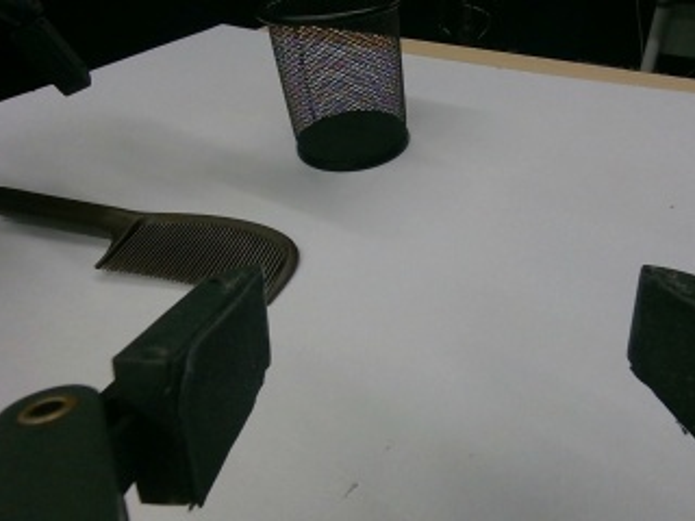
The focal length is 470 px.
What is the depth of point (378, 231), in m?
0.270
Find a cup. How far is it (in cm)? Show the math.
Pixel: (344, 81)
Edge pixels: (283, 87), (403, 79)
Span in the image = sqrt((403 - 283)**2 + (87 - 79)**2) = 120 px
True span ~ 7.6 cm
Depth = focal length * true span / span in the image = 470 * 7.6 / 120 = 29.8 cm
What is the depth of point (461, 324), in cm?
21.5
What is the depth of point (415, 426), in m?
0.179
